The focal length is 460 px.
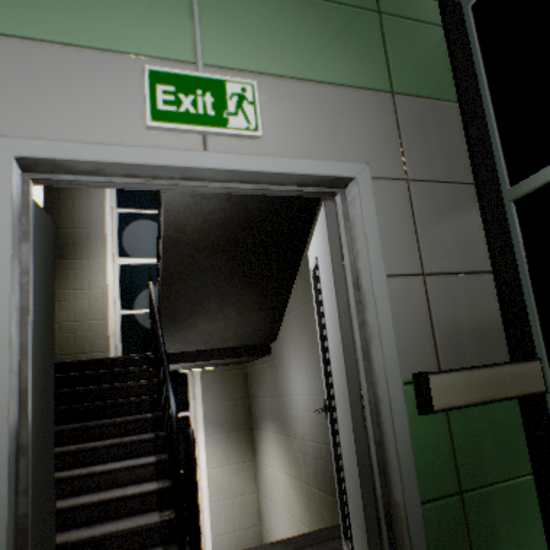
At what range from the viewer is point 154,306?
17.7 feet

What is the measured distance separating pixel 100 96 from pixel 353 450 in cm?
191

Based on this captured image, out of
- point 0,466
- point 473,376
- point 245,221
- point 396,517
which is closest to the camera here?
point 0,466

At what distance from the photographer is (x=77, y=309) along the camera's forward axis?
764 centimetres

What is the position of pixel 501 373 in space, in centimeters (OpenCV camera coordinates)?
(110, 48, 212)

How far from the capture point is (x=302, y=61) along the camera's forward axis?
7.57 ft

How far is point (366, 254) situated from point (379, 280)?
0.14 metres

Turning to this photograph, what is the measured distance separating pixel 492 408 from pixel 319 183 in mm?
1370

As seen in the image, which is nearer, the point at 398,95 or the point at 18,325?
the point at 18,325

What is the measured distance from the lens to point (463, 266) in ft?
7.47

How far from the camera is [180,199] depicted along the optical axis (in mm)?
4373

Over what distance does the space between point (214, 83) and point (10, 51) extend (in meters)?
0.76

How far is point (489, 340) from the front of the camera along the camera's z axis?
87.0 inches

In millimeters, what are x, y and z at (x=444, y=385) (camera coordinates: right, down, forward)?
(779, 501, 2020)

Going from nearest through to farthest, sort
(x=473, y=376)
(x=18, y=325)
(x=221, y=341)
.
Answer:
1. (x=18, y=325)
2. (x=473, y=376)
3. (x=221, y=341)

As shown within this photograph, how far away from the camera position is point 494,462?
2.05m

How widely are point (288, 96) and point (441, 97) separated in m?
0.93

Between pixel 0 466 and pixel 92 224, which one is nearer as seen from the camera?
pixel 0 466

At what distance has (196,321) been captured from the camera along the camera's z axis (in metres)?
5.69

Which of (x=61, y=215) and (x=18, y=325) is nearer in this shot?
(x=18, y=325)

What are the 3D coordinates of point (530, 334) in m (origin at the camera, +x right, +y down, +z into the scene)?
(1.33, 0.31, 2.25)

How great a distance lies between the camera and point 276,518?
663 centimetres

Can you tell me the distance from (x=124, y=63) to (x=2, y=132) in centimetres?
55
